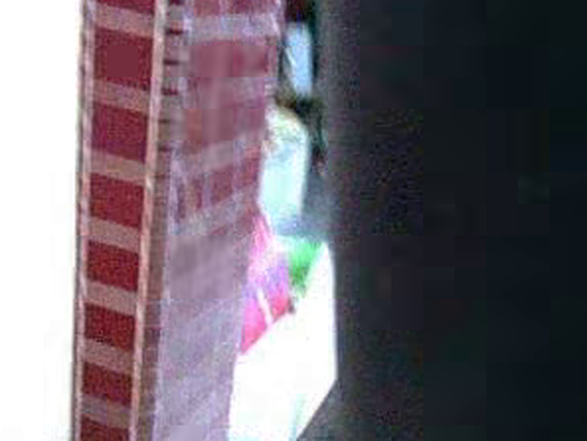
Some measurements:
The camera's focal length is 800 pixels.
Which is closest to the camera between point 12,250 and point 445,428?
Answer:
point 445,428
Which is nearer to the camera, would you say: point 40,198 or point 584,347?
Answer:
point 584,347
Tell me if point 78,2 is beyond 70 centimeters from the camera.
Answer:
no
